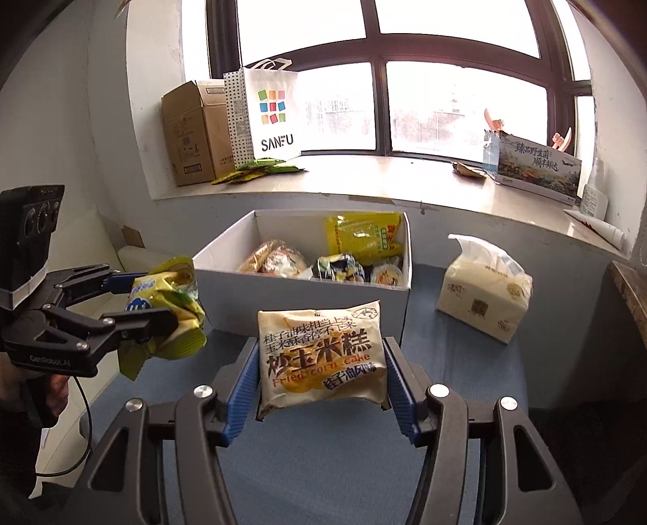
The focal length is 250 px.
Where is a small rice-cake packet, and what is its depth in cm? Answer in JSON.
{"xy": [315, 354], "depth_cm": 10.5}
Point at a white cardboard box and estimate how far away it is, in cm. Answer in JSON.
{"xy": [232, 298], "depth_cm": 31.1}
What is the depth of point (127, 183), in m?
0.782
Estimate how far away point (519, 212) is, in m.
0.366
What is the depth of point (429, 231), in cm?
43.0
